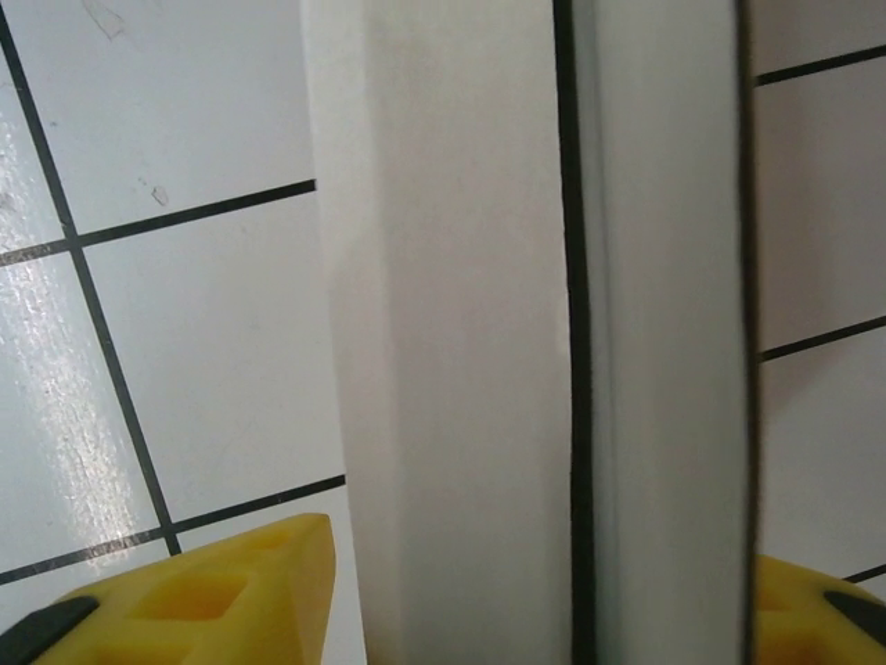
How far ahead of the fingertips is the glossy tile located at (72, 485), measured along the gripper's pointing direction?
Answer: 7.1 centimeters
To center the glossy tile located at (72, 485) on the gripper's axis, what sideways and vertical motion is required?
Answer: left: 12.5 centimeters / down: 5.2 centimeters
